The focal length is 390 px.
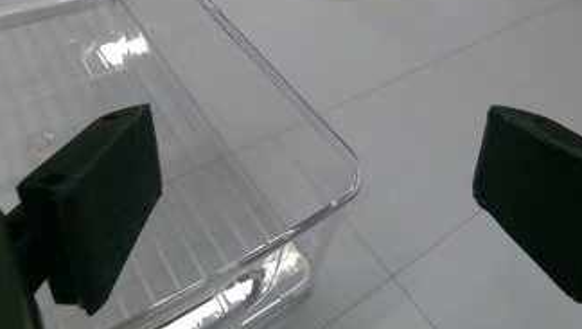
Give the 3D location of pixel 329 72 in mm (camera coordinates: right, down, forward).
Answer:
(24, -57, 243)

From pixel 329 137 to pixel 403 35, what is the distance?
0.120 meters

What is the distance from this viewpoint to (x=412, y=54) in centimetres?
26.3

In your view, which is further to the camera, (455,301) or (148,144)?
(455,301)

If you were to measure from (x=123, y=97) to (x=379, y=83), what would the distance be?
0.151 metres

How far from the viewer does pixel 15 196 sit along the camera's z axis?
171mm

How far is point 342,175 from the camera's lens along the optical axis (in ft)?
0.645

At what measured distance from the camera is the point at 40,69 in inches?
8.71

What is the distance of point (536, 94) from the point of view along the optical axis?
0.823 ft

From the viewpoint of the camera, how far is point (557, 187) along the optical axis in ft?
0.250

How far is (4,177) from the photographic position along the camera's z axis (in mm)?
176

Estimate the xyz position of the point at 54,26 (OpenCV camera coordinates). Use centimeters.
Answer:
(-15.0, -8.8, 24.7)

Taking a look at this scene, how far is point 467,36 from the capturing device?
282 millimetres

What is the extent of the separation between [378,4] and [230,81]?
143mm

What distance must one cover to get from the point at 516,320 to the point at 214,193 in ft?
0.460

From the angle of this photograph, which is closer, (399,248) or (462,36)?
(399,248)

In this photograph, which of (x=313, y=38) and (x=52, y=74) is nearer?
(x=52, y=74)
